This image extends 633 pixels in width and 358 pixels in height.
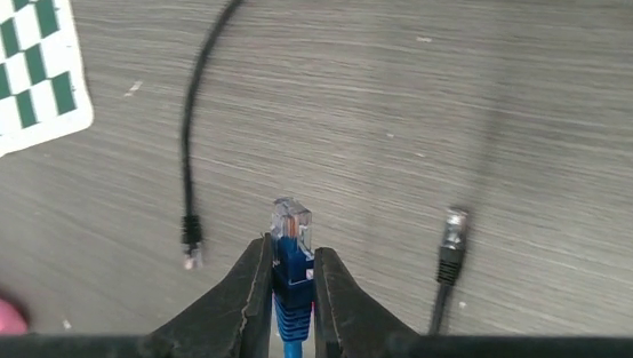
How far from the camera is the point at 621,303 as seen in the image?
0.806 feet

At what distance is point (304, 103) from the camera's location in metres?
0.328

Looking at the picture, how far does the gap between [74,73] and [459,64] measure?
353 mm

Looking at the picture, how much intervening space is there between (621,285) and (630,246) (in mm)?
20

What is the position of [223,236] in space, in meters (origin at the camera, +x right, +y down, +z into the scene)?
(-0.073, 0.045, 0.385)

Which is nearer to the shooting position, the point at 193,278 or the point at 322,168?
the point at 322,168

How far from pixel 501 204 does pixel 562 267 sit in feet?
0.146

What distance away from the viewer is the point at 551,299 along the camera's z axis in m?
0.263

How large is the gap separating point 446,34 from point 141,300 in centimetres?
35.3

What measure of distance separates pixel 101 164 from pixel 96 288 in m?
0.133

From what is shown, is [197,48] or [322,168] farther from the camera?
[197,48]

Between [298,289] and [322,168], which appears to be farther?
[322,168]

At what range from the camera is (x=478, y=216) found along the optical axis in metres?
0.278

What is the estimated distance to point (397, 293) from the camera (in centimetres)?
31.2

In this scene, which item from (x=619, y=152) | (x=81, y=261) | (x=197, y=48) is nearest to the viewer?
(x=619, y=152)

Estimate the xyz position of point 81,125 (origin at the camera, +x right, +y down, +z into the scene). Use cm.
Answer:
(-22.1, -5.0, 46.0)

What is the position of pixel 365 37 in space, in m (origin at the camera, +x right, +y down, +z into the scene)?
(0.029, -0.084, 0.298)

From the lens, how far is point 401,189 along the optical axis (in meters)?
0.299

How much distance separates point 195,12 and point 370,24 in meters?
0.144

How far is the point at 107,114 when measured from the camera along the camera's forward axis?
438 millimetres

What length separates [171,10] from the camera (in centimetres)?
37.7

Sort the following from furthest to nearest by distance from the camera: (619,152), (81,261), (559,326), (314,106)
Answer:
(81,261) → (314,106) → (559,326) → (619,152)

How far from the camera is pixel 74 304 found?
0.518m
